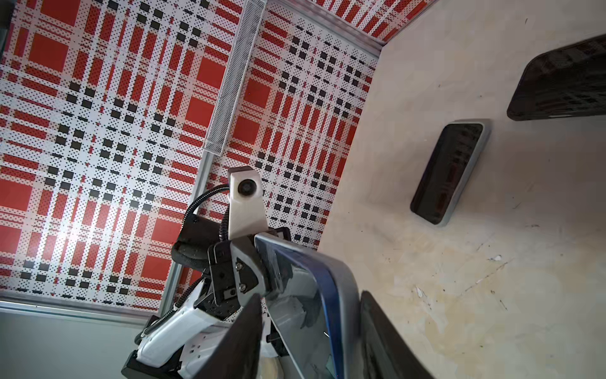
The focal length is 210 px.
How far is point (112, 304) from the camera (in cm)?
65.0
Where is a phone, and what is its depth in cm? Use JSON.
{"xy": [464, 137], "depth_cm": 31.0}
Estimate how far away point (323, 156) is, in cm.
75.7
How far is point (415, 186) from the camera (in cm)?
38.7
